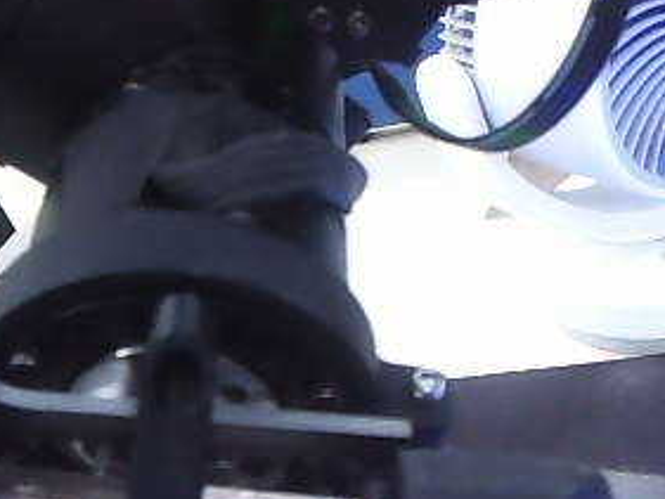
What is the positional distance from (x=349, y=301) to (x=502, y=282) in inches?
28.48

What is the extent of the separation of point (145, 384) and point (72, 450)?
0.02m

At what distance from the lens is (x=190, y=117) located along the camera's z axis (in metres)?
0.18

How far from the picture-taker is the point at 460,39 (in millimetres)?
676

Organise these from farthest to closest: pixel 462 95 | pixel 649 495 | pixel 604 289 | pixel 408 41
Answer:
pixel 604 289, pixel 462 95, pixel 408 41, pixel 649 495

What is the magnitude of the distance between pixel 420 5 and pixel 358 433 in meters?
0.09

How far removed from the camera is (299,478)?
149 millimetres

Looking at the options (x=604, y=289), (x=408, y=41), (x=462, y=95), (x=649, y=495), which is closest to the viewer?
(x=649, y=495)

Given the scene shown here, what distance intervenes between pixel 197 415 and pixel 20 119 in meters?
0.08

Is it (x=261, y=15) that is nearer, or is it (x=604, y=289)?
(x=261, y=15)

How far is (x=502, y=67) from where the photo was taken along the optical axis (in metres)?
0.64

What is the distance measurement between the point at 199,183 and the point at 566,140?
0.51 metres

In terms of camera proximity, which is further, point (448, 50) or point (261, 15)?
point (448, 50)

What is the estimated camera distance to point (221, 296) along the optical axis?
0.15 meters

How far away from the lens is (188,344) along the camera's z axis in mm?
138

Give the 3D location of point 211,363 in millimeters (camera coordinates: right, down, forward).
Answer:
(-16, 15, 141)

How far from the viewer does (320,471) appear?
0.15 meters

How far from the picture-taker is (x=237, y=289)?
0.15m

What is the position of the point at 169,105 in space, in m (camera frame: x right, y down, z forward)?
(-0.027, -0.024, 0.179)

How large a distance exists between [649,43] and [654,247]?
0.571 ft

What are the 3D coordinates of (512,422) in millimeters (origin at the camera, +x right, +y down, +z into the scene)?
(122, 117, 726)

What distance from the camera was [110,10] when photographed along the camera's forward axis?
0.19 meters

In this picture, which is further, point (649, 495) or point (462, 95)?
point (462, 95)
